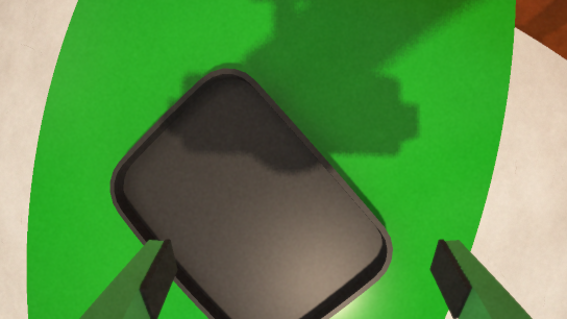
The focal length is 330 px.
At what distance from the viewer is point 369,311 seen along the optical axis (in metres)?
0.222

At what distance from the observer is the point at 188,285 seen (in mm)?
220

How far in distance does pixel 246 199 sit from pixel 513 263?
22.1 centimetres

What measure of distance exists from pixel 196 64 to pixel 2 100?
0.223 meters

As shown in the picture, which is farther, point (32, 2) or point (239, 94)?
point (32, 2)

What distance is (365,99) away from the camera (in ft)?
0.722

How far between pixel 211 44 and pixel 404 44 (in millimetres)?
141

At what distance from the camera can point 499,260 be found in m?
0.217

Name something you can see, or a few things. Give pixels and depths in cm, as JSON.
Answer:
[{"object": "tray", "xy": [249, 214], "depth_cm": 22.4}]

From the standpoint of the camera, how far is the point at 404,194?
219 millimetres

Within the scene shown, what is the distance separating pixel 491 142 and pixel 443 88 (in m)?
0.056

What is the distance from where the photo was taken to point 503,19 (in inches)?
8.27

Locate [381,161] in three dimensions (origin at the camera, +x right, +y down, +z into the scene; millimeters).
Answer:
(68, 1, 220)

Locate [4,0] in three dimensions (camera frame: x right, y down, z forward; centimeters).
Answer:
(-31.5, -17.8, 24.7)

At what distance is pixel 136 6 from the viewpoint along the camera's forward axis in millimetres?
231

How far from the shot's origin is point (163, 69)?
230 mm
